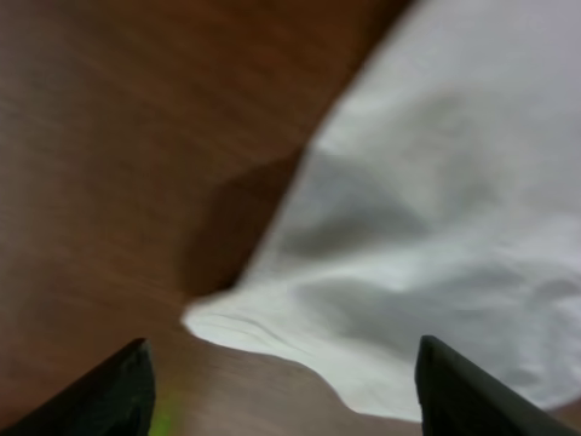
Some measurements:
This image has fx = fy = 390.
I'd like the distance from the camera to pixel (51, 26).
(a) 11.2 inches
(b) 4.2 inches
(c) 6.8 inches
b
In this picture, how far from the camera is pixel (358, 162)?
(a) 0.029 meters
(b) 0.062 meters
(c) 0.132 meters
c
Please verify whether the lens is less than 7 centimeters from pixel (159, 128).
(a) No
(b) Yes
a
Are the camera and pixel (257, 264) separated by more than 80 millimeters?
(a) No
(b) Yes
b
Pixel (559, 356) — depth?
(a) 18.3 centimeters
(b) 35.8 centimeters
a
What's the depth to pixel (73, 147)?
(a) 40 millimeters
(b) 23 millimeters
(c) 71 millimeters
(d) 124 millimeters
d
